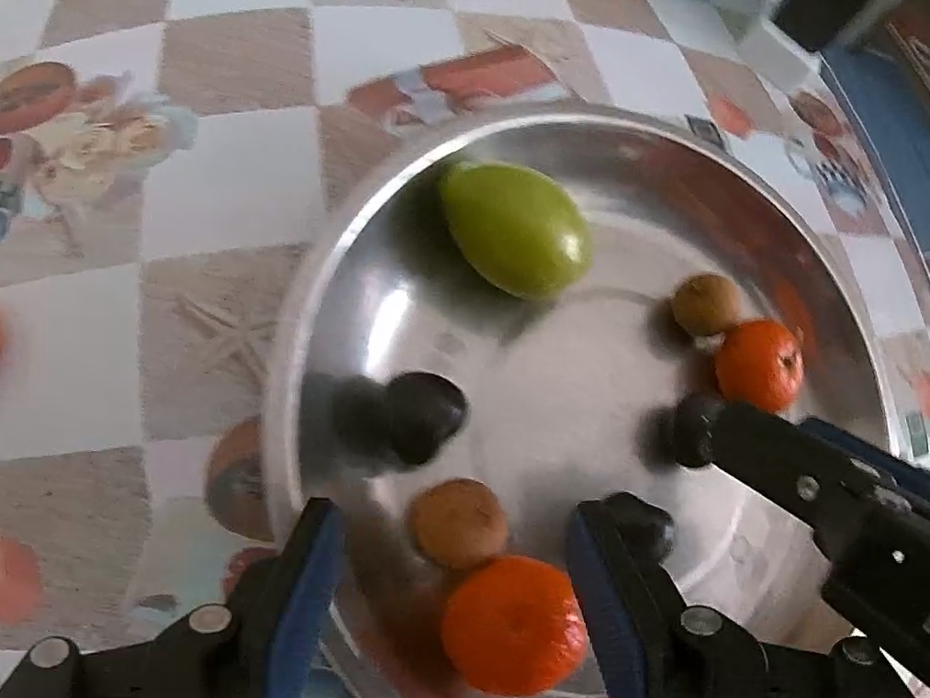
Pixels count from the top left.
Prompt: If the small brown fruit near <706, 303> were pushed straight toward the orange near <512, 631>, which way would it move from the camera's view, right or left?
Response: Left

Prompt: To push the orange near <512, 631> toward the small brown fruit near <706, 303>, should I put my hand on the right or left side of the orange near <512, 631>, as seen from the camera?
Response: Left

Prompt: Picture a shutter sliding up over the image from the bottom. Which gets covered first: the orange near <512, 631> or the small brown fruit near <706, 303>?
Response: The orange

